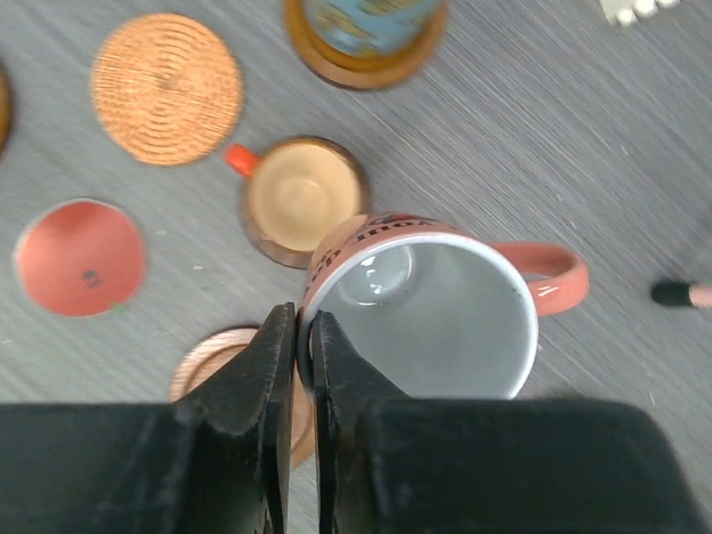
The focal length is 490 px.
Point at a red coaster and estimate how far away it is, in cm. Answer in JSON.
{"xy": [79, 255], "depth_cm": 33.4}
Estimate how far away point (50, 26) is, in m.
0.325
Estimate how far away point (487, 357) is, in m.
0.153
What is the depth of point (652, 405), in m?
0.362
